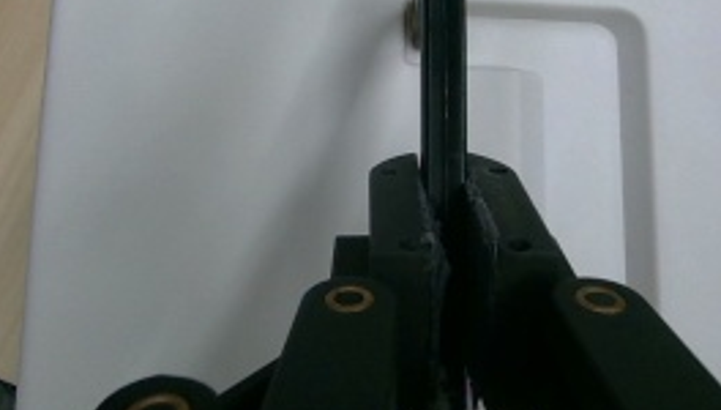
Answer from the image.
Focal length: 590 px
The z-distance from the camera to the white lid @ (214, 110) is 180 millimeters.
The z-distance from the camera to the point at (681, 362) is 62 millimeters.
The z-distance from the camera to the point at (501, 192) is 98 millimeters.
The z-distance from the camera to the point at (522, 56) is 192 millimeters.
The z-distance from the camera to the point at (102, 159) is 177 millimeters.
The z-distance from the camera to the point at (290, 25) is 182 millimeters.
